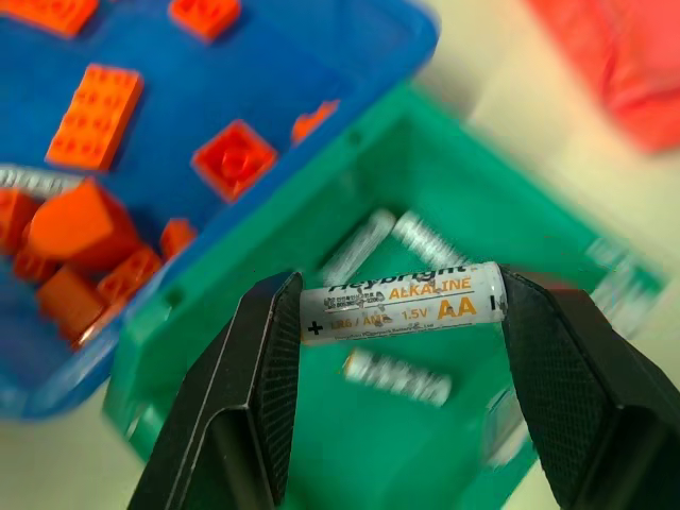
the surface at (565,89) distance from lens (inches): 10.4
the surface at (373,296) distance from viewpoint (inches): 3.9
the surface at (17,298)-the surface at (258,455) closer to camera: surface at (258,455)
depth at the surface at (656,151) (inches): 9.9
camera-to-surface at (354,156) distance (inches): 6.2
